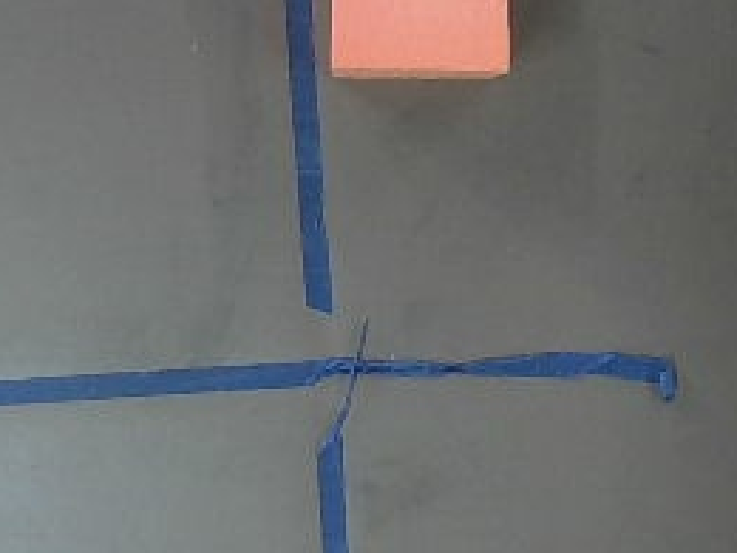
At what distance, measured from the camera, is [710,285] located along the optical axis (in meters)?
0.50

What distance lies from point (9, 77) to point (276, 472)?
0.18 meters

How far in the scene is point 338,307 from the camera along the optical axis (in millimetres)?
505

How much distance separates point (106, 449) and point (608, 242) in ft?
0.69

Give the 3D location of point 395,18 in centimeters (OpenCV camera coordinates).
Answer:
(0.9, -8.4, 43.6)

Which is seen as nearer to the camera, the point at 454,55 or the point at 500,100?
the point at 454,55

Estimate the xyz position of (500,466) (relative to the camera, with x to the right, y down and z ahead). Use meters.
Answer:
(0.051, 0.074, 0.510)

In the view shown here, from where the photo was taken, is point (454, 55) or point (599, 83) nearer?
point (454, 55)

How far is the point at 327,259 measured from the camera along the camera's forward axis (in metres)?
0.50

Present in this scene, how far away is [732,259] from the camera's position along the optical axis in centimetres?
50.2

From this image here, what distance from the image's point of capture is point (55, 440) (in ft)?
1.67

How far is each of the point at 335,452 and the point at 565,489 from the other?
0.297 ft

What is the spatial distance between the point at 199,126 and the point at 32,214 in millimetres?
72

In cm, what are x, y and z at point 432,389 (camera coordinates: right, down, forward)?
(2.5, 4.4, 50.7)

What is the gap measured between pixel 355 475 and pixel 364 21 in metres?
0.18

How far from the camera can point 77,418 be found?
0.51m

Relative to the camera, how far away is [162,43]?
1.628 ft

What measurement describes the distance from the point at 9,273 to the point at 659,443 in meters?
0.26

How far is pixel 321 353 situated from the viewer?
506 millimetres

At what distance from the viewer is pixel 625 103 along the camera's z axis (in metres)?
0.50

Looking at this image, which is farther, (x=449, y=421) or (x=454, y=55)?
(x=449, y=421)
